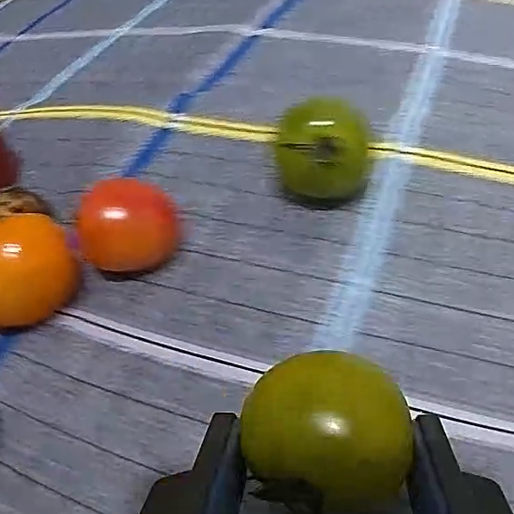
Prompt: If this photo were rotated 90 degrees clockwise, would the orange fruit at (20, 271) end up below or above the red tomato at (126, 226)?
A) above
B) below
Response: A

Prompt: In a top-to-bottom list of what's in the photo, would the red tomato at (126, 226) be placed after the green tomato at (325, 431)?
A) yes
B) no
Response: B

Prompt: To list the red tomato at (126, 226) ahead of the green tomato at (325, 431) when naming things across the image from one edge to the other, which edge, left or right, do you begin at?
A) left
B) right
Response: A

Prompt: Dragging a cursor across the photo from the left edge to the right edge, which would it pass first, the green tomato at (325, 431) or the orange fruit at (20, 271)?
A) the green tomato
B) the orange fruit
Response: B

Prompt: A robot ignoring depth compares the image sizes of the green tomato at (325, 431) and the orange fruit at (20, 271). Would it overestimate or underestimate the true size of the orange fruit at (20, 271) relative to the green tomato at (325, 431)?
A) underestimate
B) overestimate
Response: A

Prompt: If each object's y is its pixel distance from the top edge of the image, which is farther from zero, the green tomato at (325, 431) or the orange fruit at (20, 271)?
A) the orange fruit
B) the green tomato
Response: B

